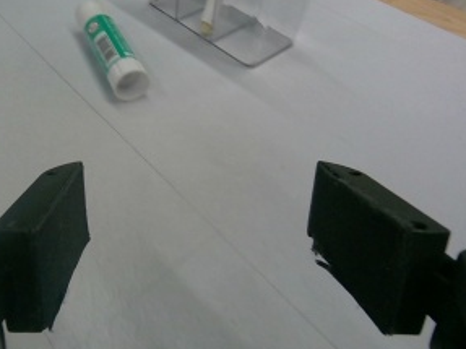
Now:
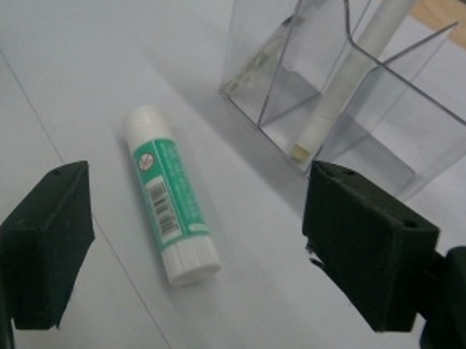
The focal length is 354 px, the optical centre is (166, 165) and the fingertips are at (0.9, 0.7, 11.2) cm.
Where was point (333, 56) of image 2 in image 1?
out of view
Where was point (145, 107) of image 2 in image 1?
[89, 1]
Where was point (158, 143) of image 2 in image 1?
[100, 16]
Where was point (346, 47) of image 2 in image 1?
out of view
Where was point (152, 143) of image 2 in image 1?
[96, 16]
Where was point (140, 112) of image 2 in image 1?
[86, 3]
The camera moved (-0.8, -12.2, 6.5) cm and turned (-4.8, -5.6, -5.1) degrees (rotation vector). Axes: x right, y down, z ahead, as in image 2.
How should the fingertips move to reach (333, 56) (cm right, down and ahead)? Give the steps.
Match in image 1: out of view, so can't triangulate
Depth ≈ 14.7 cm
Right of the camera = (x − centre x) × depth / focal length = (333 − 166) × 14.7 / 354 = 6.9 cm
Down from the camera = (y − centre y) × depth / focal length = (56 − 165) × 14.7 / 354 = -4.5 cm
From the fingertips = (right, down, depth) − fingertips = (6.9, -4.5, 14.7) − (0.9, 0.7, 11.2) = (6.0, -5.2, 3.5) cm
Between the fingers? no
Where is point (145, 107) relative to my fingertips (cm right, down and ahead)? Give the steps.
Match in image 1: (89, 1)
Lens distortion: small
Without the rotation = (89, 1) rotated by (4.8, 5.6, 5.1) degrees = (139, -39)
Parallax in y = -39 − 107 = -146 px
Pixels from centre = -39 − 165 = -204 px
Depth = (focal length × move down − pixels from centre × move ahead) / parallax = (354 × (-12.2) − (-204) × 6.5) / (-146) = (-4318.8 − (-1326)) / (-146) = -2992.8 / (-146) = 20.5 cm
Right of the camera = (x − centre x) × depth / focal length = (145 − 166) × 20.5 / 354 = -1.2 cm
Down from the camera = (y − centre y) × depth / focal length = (107 − 165) × 20.5 / 354 = -3.4 cm
From the fingertips = (right, down, depth) − fingertips = (-1.2, -3.4, 20.5) − (0.9, 0.7, 11.2) = (-2.1, -4.1, 9.3) cm
Between the fingers? no
